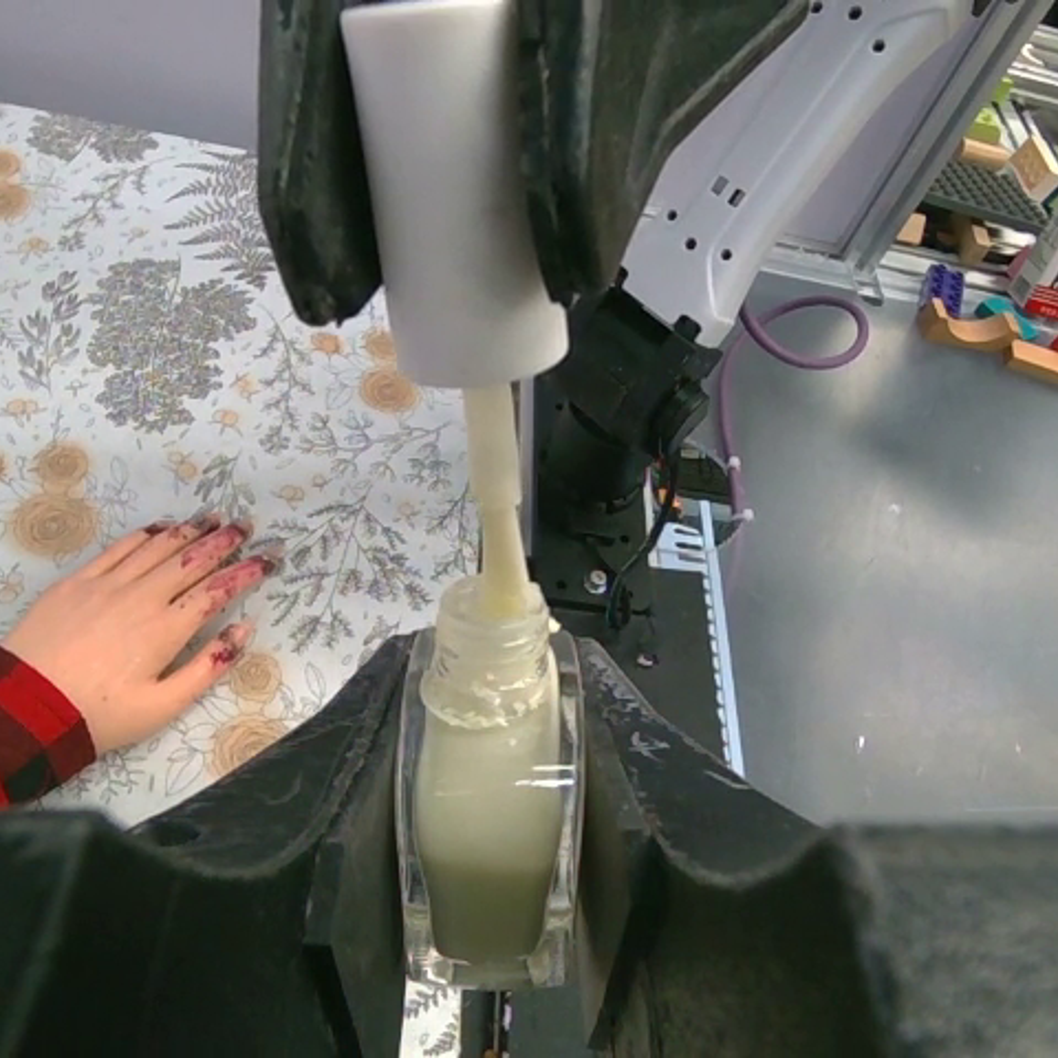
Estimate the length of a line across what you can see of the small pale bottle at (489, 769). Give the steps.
True span: about 4.3 cm
Edges: (482, 986), (494, 618)
Apparent span = sqrt((494 - 482)^2 + (986 - 618)^2) = 368 px
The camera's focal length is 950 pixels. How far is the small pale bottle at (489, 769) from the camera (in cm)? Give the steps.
Distance = focal length * true span / apparent span = 950 * 4.3 / 368 = 11.1 cm
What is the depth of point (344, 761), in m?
0.095
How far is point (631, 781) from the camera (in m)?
0.091
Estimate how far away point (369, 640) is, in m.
0.517
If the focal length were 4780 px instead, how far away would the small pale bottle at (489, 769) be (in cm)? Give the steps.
Distance = focal length * true span / apparent span = 4780 * 4.3 / 368 = 55.9 cm
